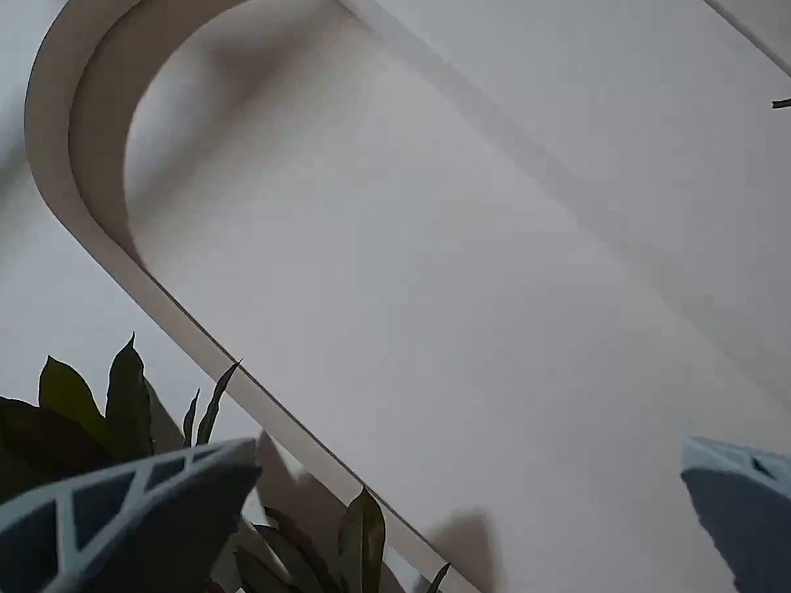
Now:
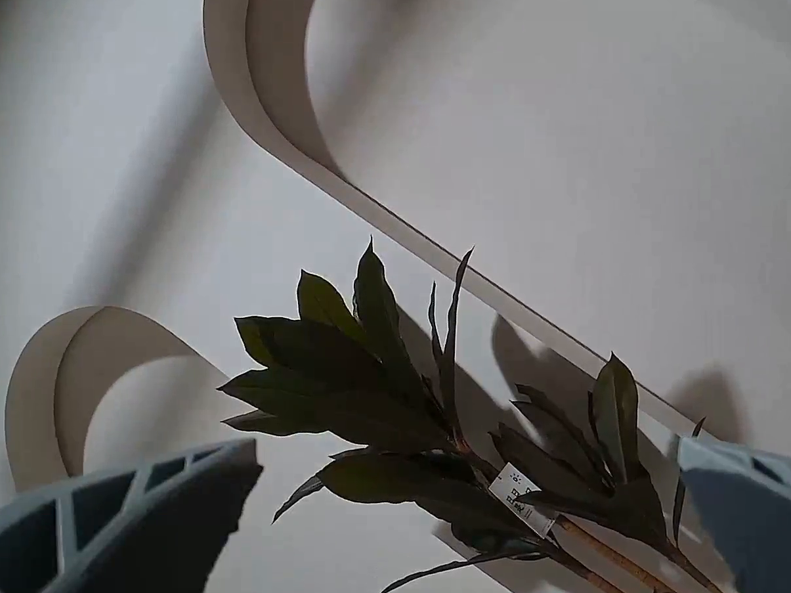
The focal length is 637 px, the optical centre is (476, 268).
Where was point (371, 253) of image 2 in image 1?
[130, 349]
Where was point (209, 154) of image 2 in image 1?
[2, 211]
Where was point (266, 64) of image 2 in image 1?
[86, 133]
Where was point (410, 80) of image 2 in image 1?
[226, 180]
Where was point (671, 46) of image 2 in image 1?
[478, 199]
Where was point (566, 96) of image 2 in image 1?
[375, 225]
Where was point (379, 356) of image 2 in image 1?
[118, 458]
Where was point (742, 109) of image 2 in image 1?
[533, 267]
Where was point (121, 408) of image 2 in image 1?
out of view
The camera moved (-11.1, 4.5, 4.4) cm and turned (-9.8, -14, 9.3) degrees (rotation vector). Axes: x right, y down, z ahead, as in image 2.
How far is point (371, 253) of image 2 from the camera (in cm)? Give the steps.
In image 1: (130, 349)
Lens distortion: too large to triangulate
Depth ~ 106.6 cm
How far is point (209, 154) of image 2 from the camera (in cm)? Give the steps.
In image 1: (2, 211)
Lens distortion: too large to triangulate
Depth ~ 139.5 cm
